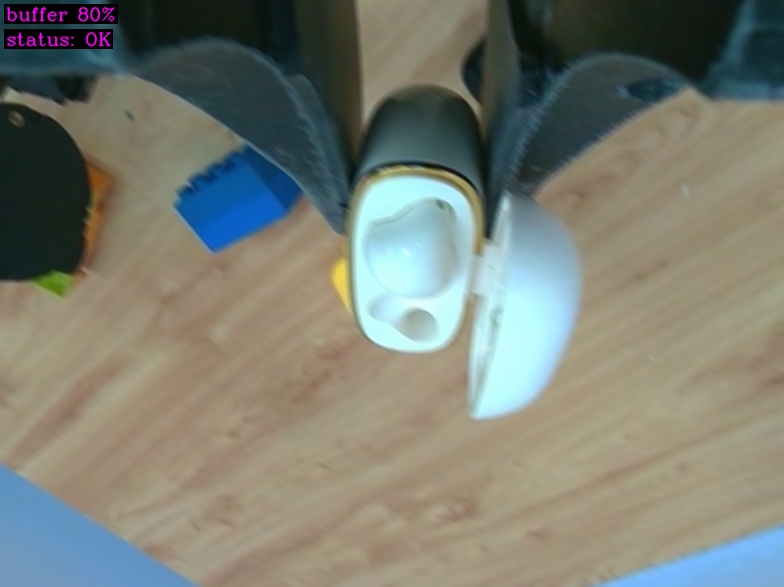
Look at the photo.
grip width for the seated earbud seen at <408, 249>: 1.5 centimeters.
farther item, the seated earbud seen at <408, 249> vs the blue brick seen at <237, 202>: The blue brick.
